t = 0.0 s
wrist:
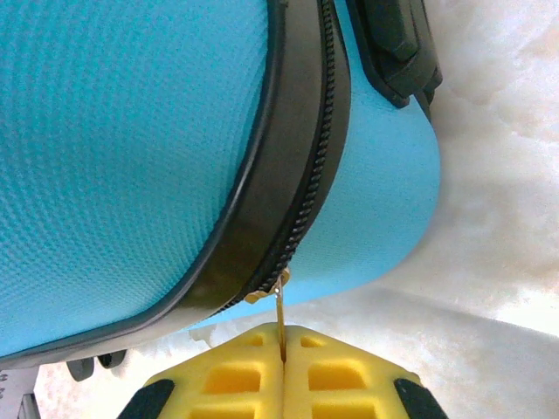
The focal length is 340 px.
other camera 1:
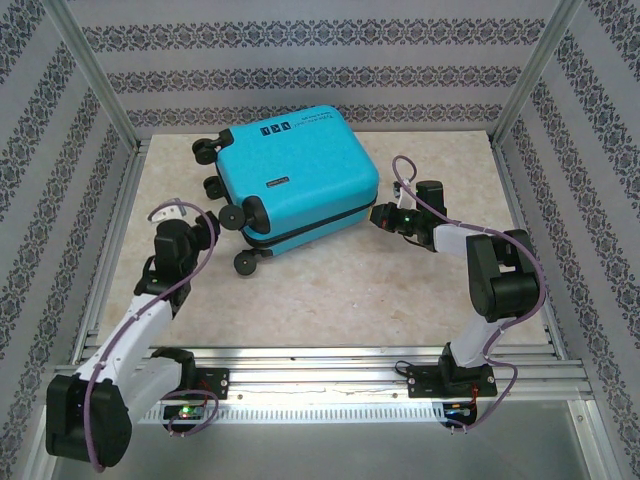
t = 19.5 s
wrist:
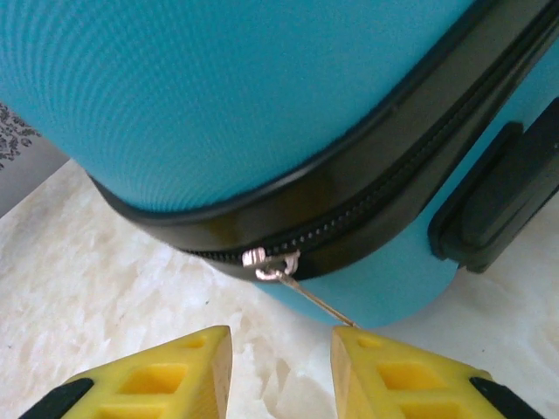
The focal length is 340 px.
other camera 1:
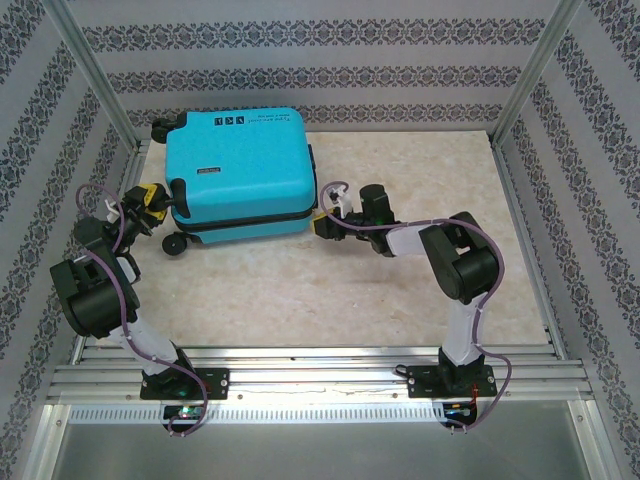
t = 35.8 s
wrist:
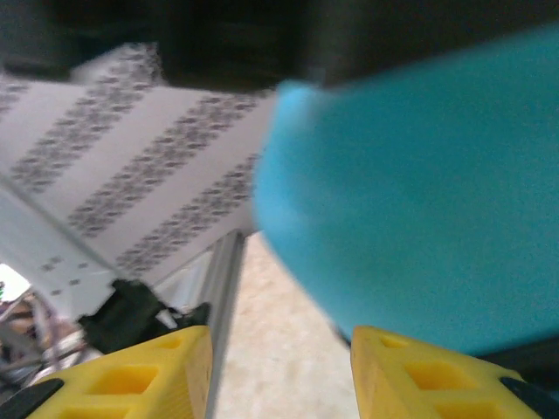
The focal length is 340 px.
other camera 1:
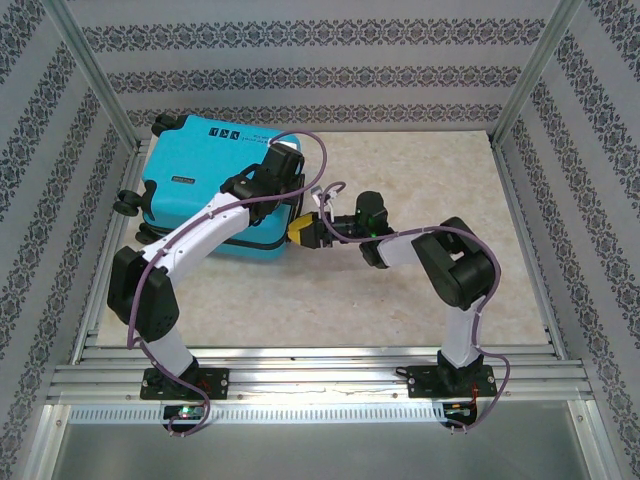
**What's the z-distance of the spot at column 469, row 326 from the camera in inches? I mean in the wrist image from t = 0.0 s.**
5.2

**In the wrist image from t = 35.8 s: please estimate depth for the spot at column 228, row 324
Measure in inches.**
18.1

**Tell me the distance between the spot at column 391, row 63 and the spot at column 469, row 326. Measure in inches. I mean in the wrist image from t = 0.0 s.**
4.1

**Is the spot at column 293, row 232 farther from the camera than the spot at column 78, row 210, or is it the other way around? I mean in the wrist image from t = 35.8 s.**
spot at column 78, row 210

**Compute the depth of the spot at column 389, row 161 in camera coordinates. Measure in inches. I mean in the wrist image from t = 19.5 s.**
2.8

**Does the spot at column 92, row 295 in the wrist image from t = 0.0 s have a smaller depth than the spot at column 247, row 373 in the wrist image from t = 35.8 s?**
Yep.

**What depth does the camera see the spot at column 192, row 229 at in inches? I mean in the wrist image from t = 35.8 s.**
28.5

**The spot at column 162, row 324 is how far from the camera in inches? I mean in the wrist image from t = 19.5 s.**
9.0

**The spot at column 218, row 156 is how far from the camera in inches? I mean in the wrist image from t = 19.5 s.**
2.6

